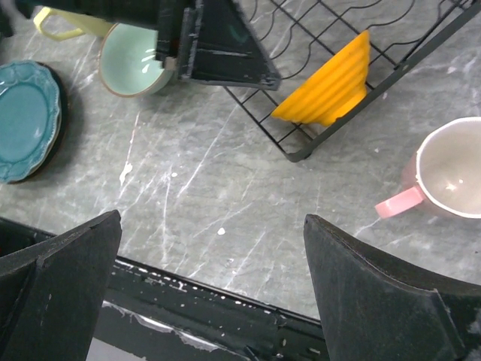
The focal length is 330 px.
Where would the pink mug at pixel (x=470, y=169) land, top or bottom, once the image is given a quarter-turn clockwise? Bottom
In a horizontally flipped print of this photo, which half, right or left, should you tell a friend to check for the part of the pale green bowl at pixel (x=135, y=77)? Right
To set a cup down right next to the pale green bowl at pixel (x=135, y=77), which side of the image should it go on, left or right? Left
